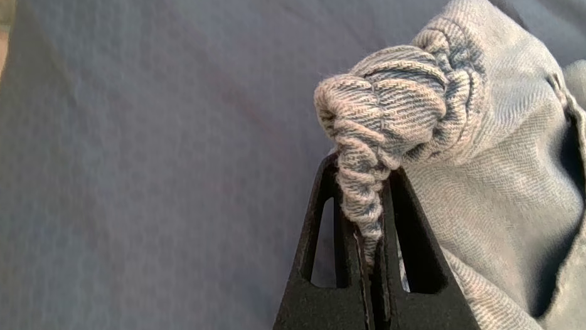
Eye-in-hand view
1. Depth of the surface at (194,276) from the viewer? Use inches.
Roughly 7.0in from the viewpoint.
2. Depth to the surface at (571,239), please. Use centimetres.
Depth: 19.2cm.
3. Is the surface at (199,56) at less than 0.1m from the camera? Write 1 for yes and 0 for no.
0
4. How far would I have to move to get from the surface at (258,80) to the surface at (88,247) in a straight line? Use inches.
I get 4.2in.
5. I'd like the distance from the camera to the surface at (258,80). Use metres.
Around 0.206m.
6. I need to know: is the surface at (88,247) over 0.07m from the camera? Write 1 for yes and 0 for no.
1
